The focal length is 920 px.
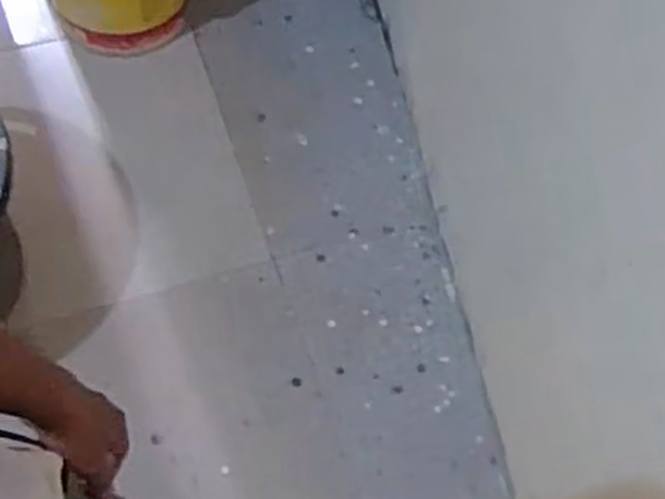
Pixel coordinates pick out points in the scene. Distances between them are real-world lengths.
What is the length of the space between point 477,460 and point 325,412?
0.870 ft

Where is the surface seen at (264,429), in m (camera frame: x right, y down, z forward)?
(-0.112, 0.300, 1.543)

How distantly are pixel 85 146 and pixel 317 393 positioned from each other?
64.9 cm

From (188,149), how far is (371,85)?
414 millimetres

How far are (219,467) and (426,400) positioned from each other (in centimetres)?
36.3

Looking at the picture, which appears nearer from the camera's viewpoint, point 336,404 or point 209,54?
point 336,404

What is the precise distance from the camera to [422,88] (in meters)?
1.889

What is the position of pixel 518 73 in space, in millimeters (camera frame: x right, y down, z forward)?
(396, -375, 1929)

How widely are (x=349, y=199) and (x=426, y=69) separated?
36.5 cm

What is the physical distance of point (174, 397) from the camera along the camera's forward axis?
5.074 ft

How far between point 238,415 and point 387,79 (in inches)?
30.21

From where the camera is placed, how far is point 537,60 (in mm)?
1935

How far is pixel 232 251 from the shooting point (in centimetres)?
165.3

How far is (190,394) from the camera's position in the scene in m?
1.554

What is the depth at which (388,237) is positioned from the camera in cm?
172.0

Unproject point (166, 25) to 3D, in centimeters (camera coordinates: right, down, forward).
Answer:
(-31.8, -43.2, 176.8)

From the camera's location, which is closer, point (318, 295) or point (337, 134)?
point (318, 295)

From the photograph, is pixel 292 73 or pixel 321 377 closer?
pixel 321 377

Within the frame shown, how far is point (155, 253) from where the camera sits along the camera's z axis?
1.659 metres

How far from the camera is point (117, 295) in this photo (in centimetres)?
160.1

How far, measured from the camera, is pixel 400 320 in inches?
64.11
